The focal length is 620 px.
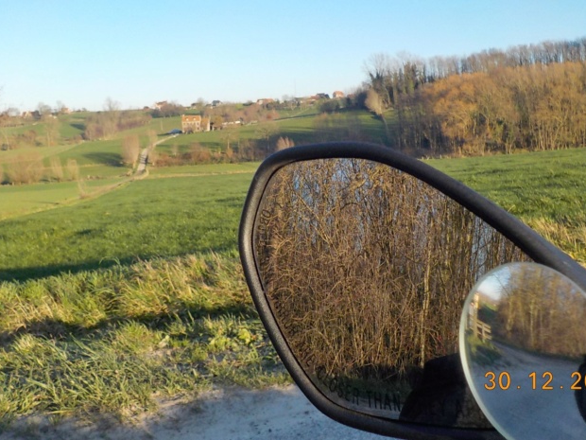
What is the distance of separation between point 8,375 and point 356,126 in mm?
14698

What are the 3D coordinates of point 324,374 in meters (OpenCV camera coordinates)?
(0.10, 0.49, 1.98)

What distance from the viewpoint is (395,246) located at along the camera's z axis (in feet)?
5.99

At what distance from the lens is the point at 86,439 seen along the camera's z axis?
11.1ft

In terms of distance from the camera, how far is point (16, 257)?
23.7m

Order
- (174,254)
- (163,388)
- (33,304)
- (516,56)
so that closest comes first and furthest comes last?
(163,388), (33,304), (174,254), (516,56)

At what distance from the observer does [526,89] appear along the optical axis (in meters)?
23.9

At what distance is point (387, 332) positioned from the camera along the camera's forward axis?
1837 mm

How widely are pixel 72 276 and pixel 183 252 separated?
8.97 metres

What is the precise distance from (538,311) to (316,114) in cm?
2542

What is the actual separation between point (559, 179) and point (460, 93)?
408 centimetres

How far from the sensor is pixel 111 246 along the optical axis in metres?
22.5

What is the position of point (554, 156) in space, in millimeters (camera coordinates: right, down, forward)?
(10688, -2591, 25685)

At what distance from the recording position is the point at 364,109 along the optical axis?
66.3 feet

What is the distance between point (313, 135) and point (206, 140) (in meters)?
41.8

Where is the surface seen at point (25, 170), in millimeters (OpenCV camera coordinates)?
(-26109, -4790, 60151)

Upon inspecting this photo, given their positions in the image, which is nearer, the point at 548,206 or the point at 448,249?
the point at 448,249

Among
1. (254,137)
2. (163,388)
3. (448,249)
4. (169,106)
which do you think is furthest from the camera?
(169,106)

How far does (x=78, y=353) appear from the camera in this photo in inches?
172

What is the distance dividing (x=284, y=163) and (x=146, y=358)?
2.77m

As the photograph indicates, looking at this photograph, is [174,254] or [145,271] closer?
[145,271]

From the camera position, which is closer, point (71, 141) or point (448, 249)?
point (448, 249)

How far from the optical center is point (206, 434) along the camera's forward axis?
11.4ft
